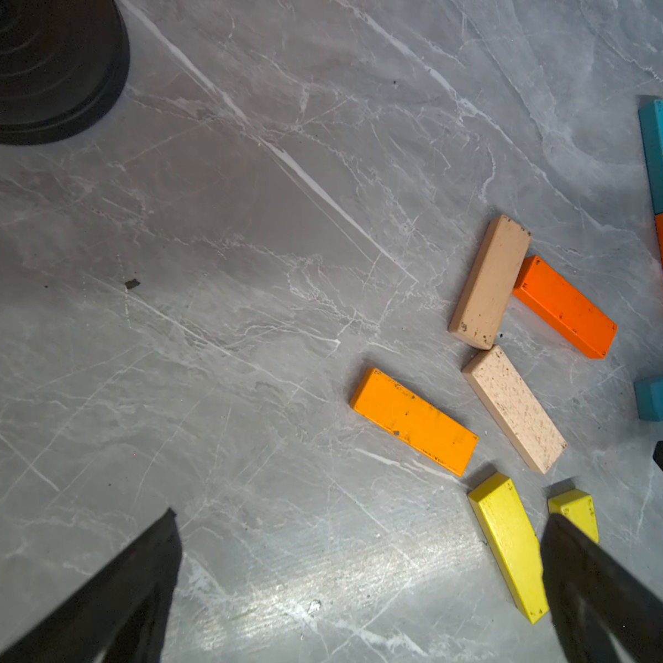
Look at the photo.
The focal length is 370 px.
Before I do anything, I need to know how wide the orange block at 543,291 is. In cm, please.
About 3.4 cm across.
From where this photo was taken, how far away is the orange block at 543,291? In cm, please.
27.0 cm.
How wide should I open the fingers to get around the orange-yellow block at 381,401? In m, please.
Probably around 0.027 m.
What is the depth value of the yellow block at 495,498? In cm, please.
Somewhere near 24.7 cm.
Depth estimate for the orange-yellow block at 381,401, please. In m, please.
The camera is 0.231 m from the orange-yellow block at 381,401.
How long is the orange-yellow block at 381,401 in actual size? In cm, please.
I make the orange-yellow block at 381,401 about 8.7 cm.
